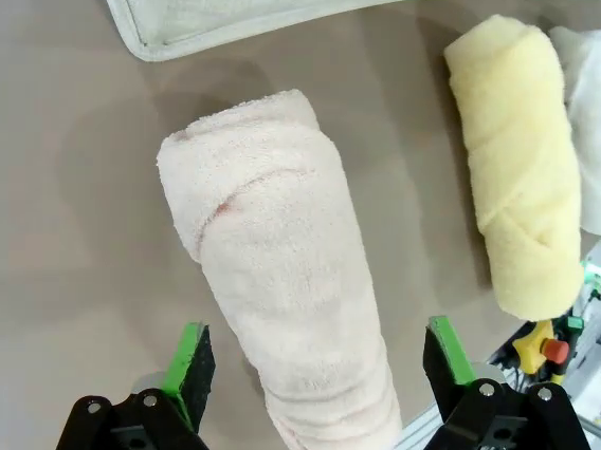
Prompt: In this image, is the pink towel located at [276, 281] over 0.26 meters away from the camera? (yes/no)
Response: no

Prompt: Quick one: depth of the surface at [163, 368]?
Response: 20.2 centimeters

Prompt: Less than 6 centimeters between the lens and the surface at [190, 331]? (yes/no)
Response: no

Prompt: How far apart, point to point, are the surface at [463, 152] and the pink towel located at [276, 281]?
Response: 19.3 centimeters

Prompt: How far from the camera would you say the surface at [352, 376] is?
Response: 17.3 centimeters

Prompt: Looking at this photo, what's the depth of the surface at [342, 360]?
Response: 16.8 centimeters

